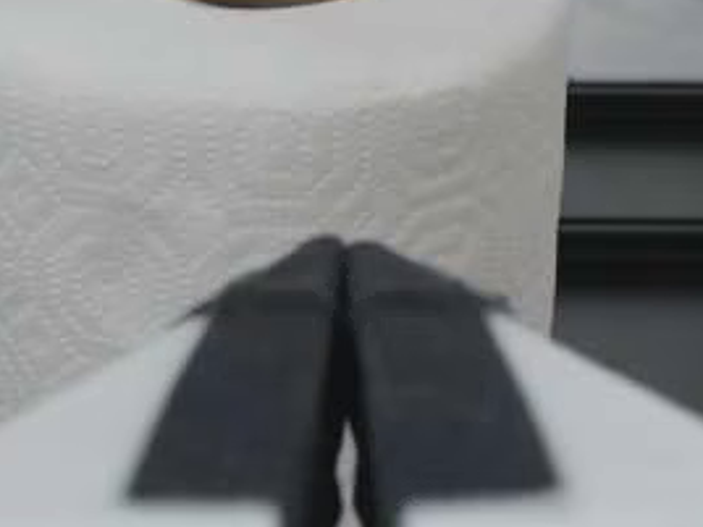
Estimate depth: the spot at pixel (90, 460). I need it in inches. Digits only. 3.0
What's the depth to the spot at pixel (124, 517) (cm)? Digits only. 7.1
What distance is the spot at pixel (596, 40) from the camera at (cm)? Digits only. 88.5
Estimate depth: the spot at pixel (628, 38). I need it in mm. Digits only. 885
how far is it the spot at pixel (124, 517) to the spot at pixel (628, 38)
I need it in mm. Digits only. 839
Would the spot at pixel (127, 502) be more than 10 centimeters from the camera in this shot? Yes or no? no
